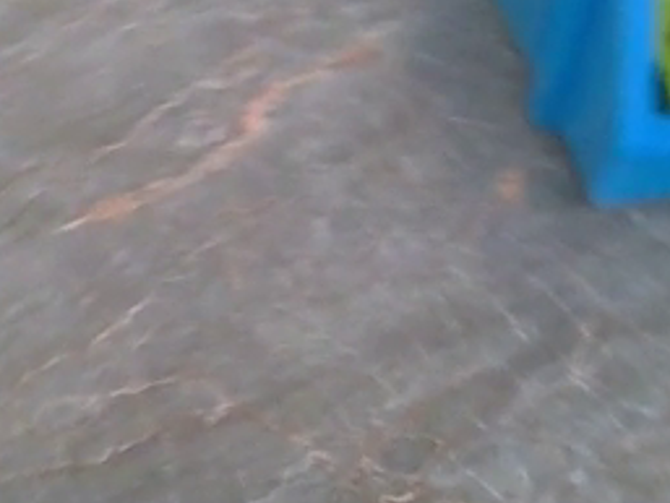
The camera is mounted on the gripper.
| nearer to lens (the spot at (222,100) / the spot at (108,444)) | spot at (108,444) |
| nearer to lens (the spot at (3,3) / the spot at (82,191)) | spot at (82,191) |
| est. distance the spot at (222,100) to the spot at (108,444) (m) | 0.170 |
